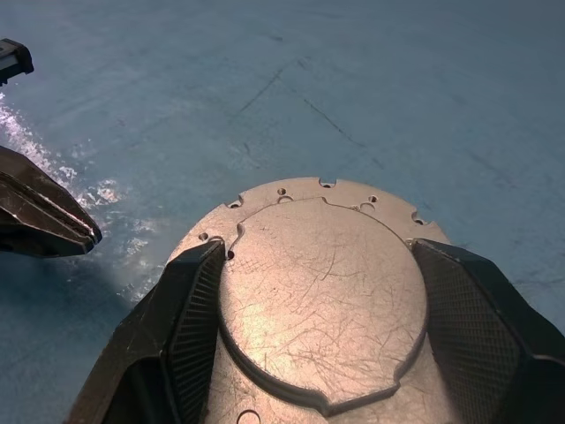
Quick one: depth of the point at [365, 188] in centimeters? Roughly is fine. roughly 12 cm
How far is the point at [290, 401] from the point at [86, 285] in centimeters? Roughly is fine. roughly 11 cm
How far off is the point at [207, 141] from the point at [365, 188] in centimeters? Roughly is fine. roughly 11 cm
Is the point at [86, 285] nearer than 24 cm to the camera or not? Yes or no? yes
Give me the range from the camera to the point at [290, 401]. (Unit: centimeters) Roughly is fine. roughly 8 cm
how far is it the point at [395, 71] to the point at [522, 261]
(Unit: centimeters) Roughly is fine. roughly 15 cm
What's the camera depth reading for the point at [395, 71] in centimeters? Roughly is fine. roughly 24 cm
